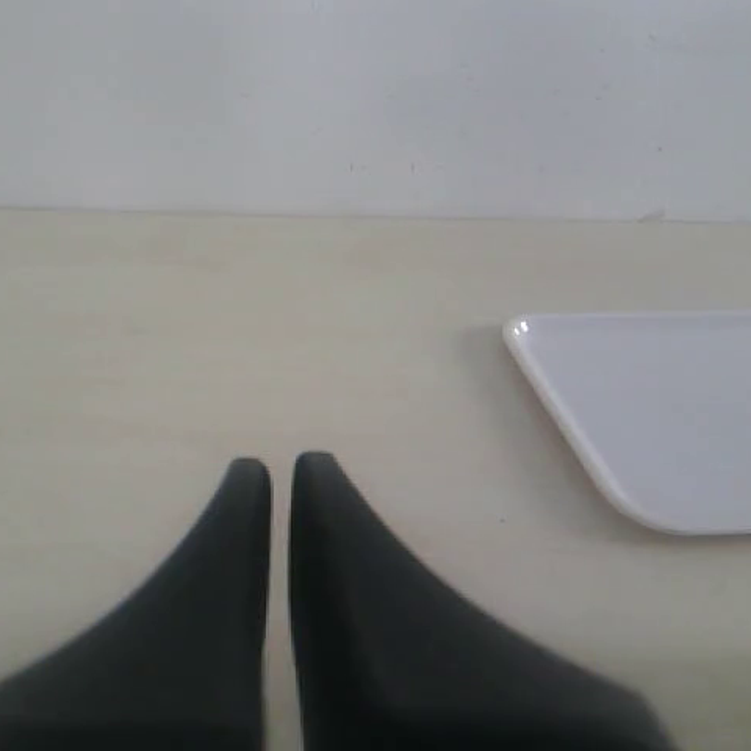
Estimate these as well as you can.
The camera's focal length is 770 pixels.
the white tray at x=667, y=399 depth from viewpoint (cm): 45
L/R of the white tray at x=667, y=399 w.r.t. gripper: right
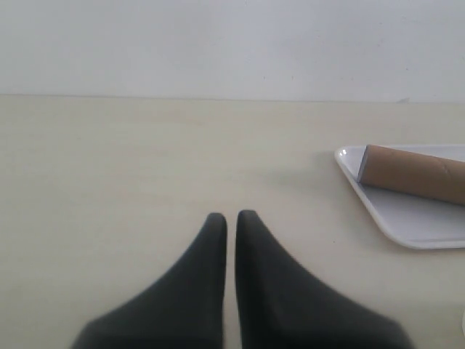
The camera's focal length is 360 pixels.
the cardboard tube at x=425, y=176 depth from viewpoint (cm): 41
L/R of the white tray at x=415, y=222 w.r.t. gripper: right
